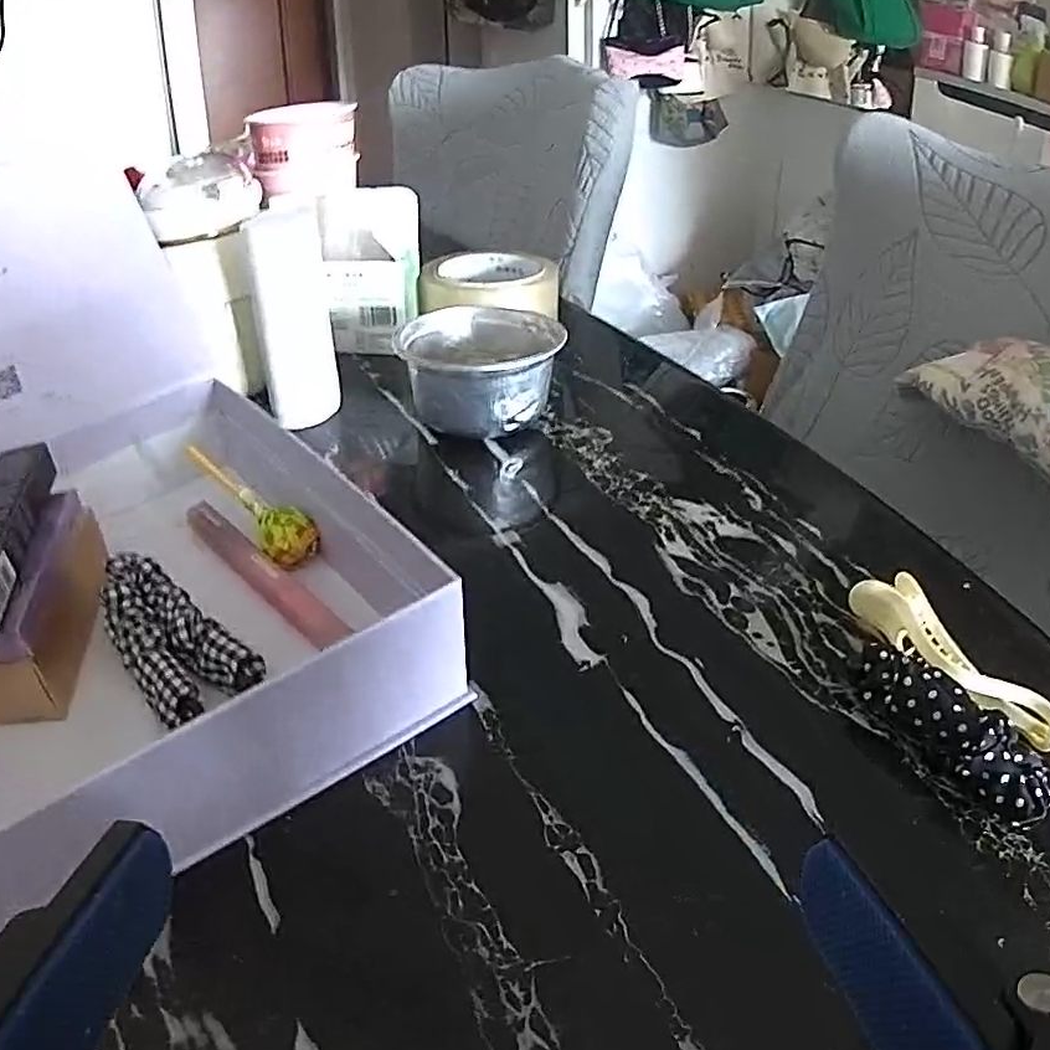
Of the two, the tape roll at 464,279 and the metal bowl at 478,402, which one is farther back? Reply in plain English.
I think the tape roll.
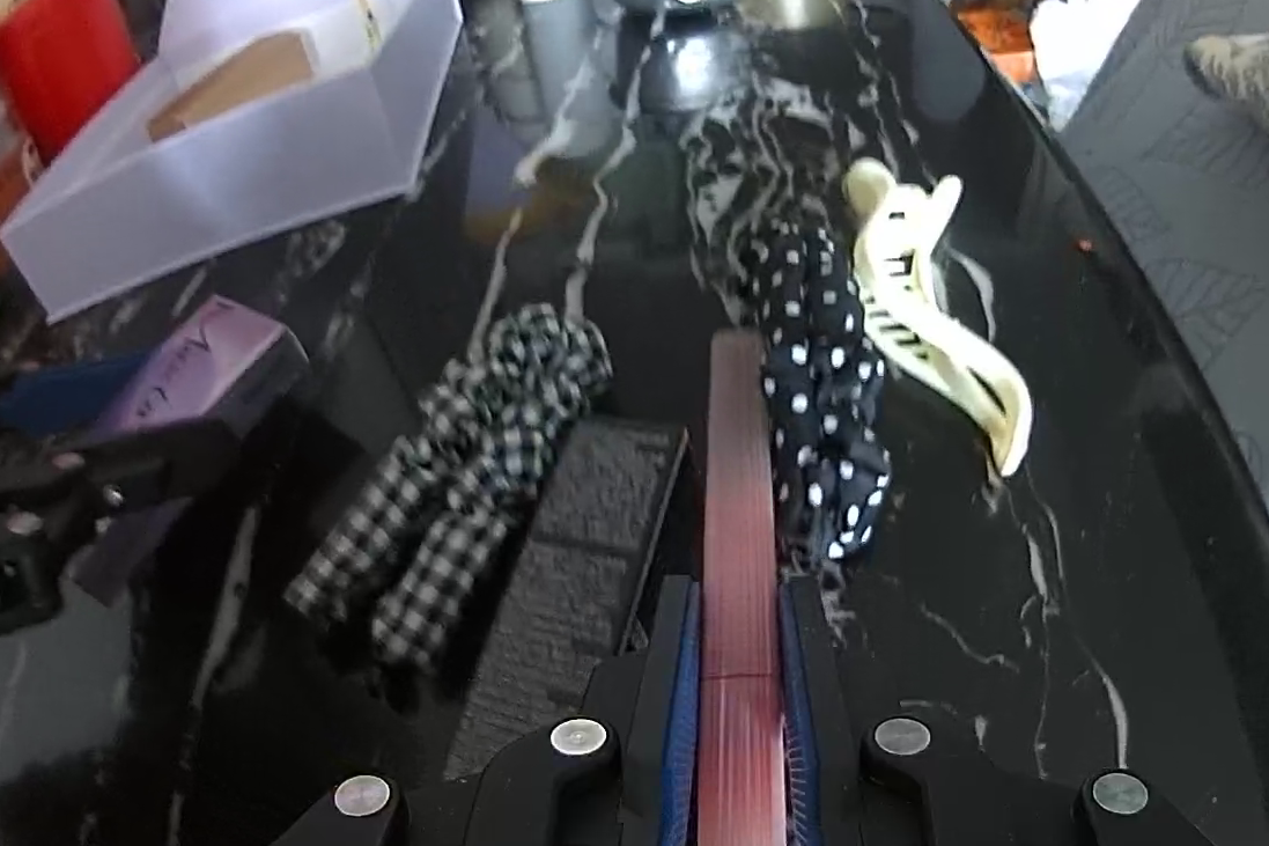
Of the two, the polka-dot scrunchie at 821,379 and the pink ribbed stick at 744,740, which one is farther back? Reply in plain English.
I think the polka-dot scrunchie.
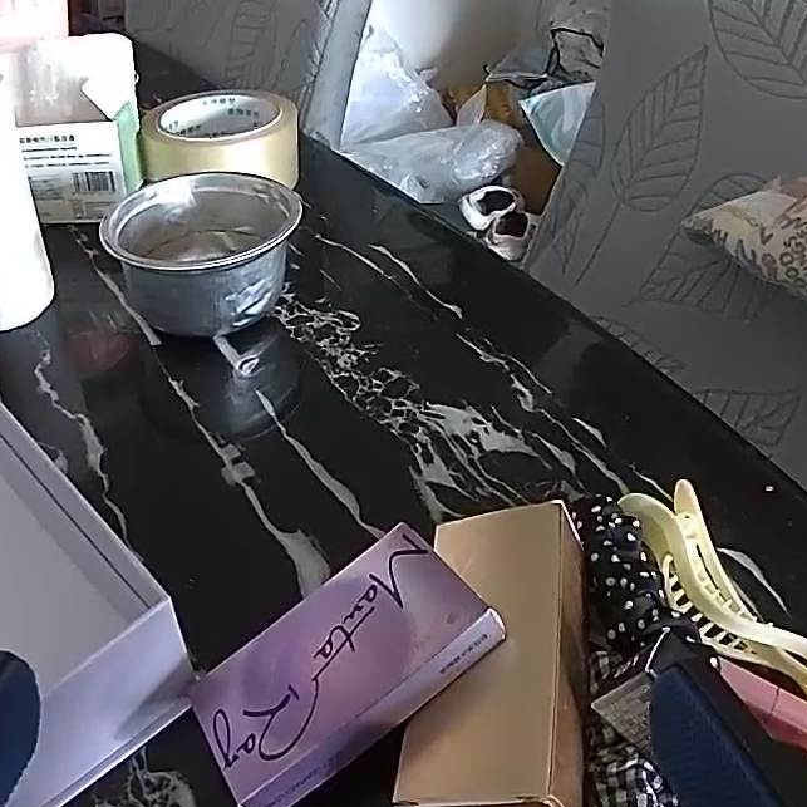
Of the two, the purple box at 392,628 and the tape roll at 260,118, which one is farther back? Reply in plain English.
I think the tape roll.
